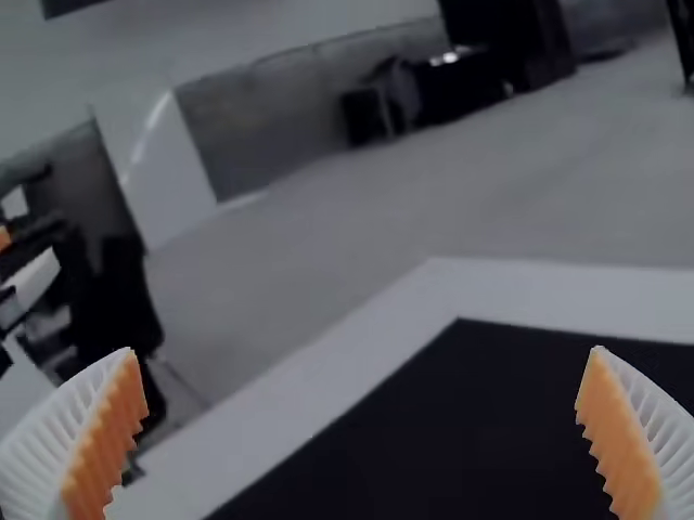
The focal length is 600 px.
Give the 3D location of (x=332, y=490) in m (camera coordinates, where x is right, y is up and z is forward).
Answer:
(-0.028, -0.268, 0.694)

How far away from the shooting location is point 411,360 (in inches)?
37.51

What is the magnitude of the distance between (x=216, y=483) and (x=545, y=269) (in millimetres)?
743

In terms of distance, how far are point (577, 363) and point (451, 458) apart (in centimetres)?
24.3

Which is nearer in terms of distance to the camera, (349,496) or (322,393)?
(349,496)

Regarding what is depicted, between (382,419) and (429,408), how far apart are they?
0.224ft

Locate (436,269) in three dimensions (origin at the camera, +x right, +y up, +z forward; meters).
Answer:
(0.178, 0.008, 1.310)

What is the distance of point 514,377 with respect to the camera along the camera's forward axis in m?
0.811

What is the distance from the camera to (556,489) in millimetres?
576

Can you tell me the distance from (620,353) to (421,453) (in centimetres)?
32.0

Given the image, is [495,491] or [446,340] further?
[446,340]

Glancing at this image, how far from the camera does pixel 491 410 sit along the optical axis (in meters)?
0.754

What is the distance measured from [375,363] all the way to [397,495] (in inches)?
13.62

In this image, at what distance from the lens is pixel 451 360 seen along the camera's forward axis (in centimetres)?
91.0

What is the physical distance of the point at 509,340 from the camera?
2.996ft

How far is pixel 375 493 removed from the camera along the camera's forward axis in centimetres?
66.7

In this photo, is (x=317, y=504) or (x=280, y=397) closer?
(x=317, y=504)

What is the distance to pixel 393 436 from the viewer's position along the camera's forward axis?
0.769m

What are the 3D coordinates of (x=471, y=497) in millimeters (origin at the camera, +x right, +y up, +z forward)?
(129, -250, 612)

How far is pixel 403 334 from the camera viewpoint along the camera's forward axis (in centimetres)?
105.2

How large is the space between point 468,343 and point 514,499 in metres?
0.382
